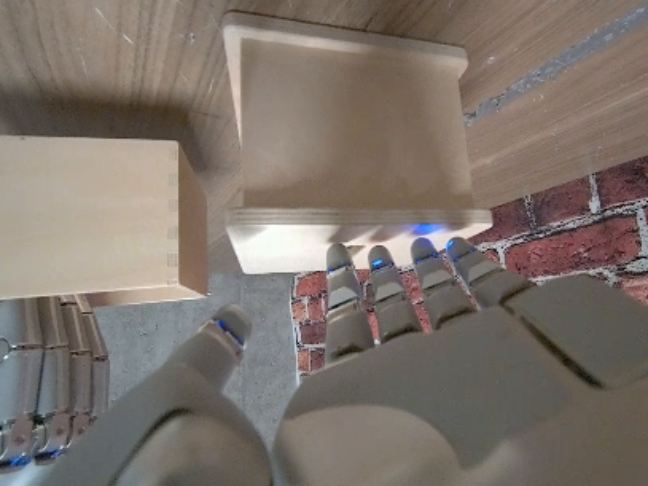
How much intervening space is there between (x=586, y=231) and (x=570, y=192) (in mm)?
57

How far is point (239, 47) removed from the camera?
0.204 metres

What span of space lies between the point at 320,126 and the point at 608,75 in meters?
0.231

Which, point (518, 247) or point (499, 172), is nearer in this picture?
point (499, 172)

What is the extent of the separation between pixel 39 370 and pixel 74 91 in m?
0.169

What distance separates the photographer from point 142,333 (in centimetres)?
95.0

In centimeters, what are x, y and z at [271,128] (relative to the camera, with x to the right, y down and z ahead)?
(-2.6, -5.6, 19.6)

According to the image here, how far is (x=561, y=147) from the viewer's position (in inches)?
13.97

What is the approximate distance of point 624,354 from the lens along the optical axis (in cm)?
5.3

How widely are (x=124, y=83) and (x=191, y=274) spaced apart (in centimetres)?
12.6

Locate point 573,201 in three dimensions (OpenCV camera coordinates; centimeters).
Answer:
(35.0, -5.3, 45.1)

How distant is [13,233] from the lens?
230 mm

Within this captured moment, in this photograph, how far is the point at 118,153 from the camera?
0.252 metres

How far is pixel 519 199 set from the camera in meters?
0.523

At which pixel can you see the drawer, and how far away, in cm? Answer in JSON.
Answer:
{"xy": [54, 220], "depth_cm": 23.5}

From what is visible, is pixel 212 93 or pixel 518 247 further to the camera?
pixel 518 247

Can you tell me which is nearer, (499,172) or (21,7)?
(21,7)

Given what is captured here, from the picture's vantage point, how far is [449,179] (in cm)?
21.1
